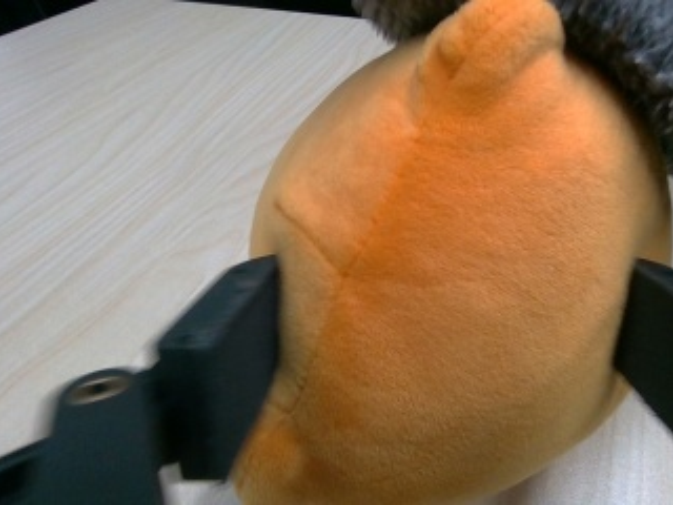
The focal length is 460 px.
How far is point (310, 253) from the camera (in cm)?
8.0
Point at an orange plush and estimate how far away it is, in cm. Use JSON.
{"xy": [463, 207], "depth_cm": 7.2}
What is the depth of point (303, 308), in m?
0.08
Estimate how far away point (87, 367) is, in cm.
17.2
